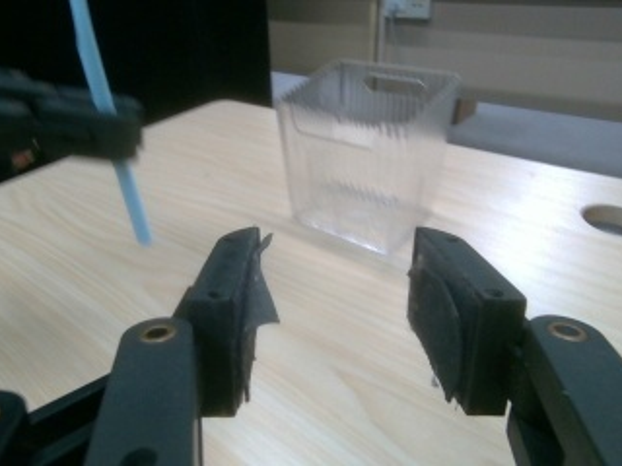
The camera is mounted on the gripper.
Q: Tell me how far into the scene the box at (368, 148) sits, measured from the camera. Measure in centimetres.
A: Approx. 28 cm
Q: Report the depth value at the toothbrush at (133, 204). Measure in centimetres.
A: Approx. 21 cm
Q: Am I right that the spot at pixel (222, 268) is closer to the camera than the spot at pixel (539, 311), or not? True or false?
A: True
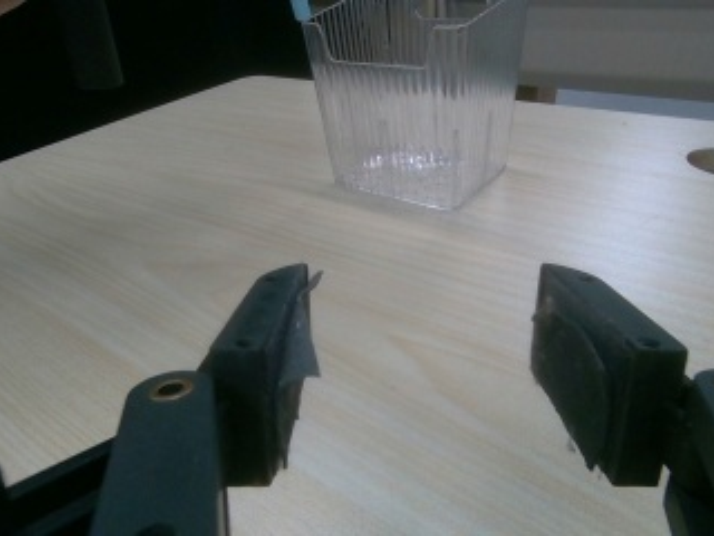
Q: Tell me how far into the scene the container at (416, 94) sits, measured from the camera. Measure in centimetres.
A: Approx. 26 cm
Q: Report the depth value at the spot at pixel (76, 193). Measure in centimetres.
A: Approx. 38 cm
Q: Am I right that the spot at pixel (117, 300) is closer to the camera than the spot at pixel (467, 311), or not? True or false?
A: False
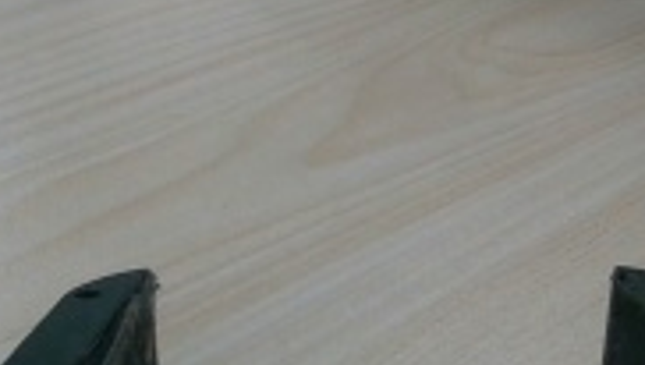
Q: Tell me how far into the scene the spot at pixel (164, 79) sits, measured from the camera. Measure in centimetres.
A: Approx. 22 cm
Q: Report the depth value at the spot at pixel (494, 242). Measure in centimetres.
A: Approx. 18 cm
Q: Am I right that the spot at pixel (111, 115) is closer to the camera than the spot at pixel (370, 26), or not? True or false?
A: True
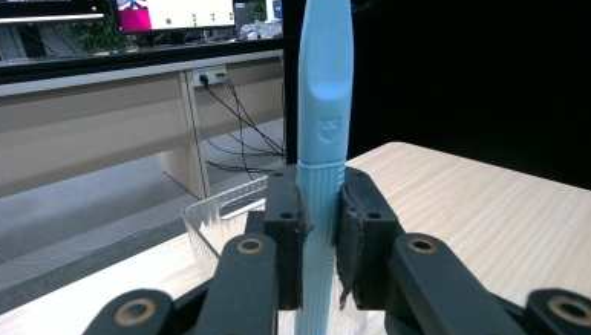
Q: Tell me how far into the scene the bin at (218, 222) sits, measured from the camera. Measure in centimetres.
A: Approx. 24 cm
Q: Report the depth value at the spot at pixel (532, 195). Measure in centimetres.
A: Approx. 44 cm
Q: Am I right that the toothbrush at (322, 139) is closer to the camera than the spot at pixel (235, 156), or not? True or false?
A: True
